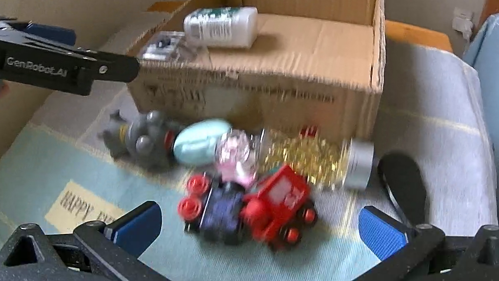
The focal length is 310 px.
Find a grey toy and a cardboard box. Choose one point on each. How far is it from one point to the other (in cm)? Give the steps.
Grey toy: pixel (146, 141), depth ≈ 26.5 cm
Cardboard box: pixel (313, 64), depth ≈ 35.5 cm
Offset across the image ≈ 18.7 cm
Depth offset = 35.5 - 26.5 = 9.0 cm
Straight-line distance = sqrt(offset across the image^2 + depth offset^2) = sqrt(18.7^2 + 9.0^2) = 20.8 cm
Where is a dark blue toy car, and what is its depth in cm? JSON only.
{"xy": [210, 210], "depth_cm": 22.3}
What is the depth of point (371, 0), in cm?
39.2
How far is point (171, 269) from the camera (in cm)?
22.0
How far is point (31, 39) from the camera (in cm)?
13.4
